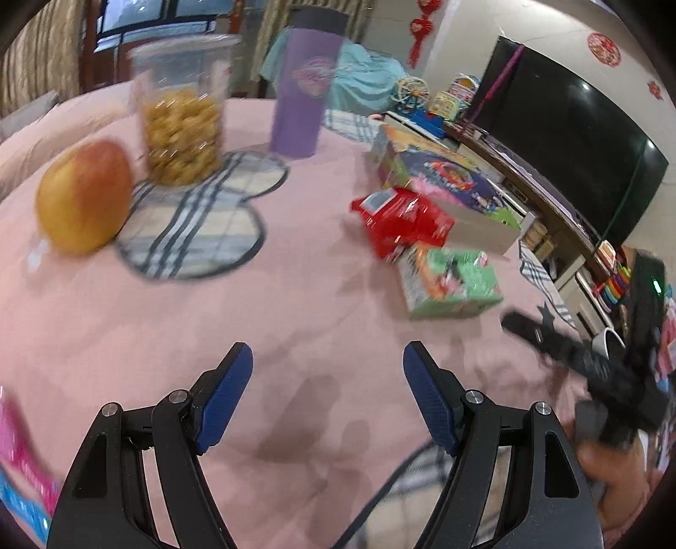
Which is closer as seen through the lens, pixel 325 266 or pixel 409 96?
pixel 325 266

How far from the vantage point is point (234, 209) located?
8.03 inches

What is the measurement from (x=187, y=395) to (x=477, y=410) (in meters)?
0.09

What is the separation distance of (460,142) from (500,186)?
34.5 centimetres

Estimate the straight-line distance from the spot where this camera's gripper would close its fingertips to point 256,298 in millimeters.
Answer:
54

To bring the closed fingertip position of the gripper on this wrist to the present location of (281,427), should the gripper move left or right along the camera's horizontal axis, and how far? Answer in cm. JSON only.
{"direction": "left", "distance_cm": 2.2}

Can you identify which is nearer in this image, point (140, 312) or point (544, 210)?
point (140, 312)

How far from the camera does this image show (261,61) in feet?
5.11

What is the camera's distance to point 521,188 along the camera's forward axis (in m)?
1.00

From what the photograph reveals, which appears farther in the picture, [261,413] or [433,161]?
[433,161]

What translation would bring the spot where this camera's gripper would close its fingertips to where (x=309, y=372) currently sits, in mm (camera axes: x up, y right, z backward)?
(-16, -9, -4)

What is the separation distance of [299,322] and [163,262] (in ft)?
0.33

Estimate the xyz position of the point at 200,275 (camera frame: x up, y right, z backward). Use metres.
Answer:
(0.002, -0.081, -0.155)

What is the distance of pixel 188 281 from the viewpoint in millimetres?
150

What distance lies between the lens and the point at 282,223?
0.21 m

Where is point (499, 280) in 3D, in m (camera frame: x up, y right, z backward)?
(-0.003, 0.190, -0.240)

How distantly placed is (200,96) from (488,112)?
158.3 cm

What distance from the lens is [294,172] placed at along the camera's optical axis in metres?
0.27

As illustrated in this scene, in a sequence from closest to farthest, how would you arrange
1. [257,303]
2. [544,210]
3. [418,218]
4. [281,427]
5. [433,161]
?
[281,427], [257,303], [418,218], [433,161], [544,210]

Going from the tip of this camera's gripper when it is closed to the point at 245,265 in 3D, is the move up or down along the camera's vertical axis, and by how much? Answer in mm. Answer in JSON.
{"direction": "up", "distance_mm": 43}

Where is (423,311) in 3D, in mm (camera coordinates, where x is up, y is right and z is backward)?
(-23, 69, -173)

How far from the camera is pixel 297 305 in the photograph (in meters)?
0.16

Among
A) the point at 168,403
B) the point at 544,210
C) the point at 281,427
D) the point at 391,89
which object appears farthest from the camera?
the point at 391,89

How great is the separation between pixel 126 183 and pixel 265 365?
16.0 cm

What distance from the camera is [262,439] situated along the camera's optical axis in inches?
4.18

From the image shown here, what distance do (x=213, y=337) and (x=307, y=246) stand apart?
98 mm

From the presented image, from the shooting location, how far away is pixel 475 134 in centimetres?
117.2
